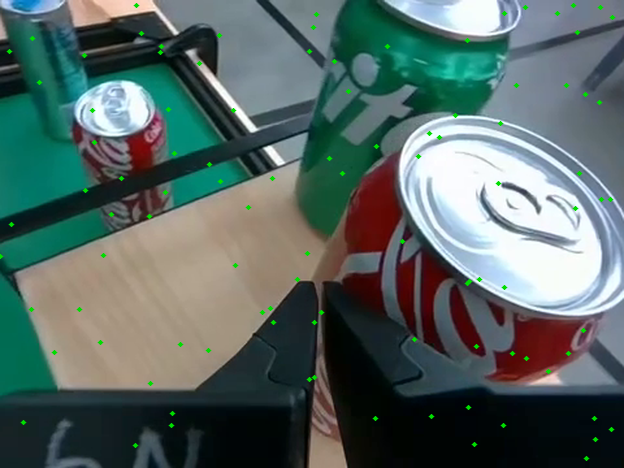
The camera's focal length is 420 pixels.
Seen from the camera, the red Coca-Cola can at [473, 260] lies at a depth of 0.09 m.
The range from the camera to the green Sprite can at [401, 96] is 0.15 m.
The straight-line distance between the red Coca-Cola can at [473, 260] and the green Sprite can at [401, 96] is 0.08 m.
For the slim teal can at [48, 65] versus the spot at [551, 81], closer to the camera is the slim teal can at [48, 65].
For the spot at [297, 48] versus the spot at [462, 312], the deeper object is the spot at [297, 48].
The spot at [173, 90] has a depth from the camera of 0.48 m.
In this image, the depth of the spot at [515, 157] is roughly 0.12 m.
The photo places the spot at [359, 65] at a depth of 0.15 m.
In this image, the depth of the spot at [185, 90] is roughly 0.49 m.
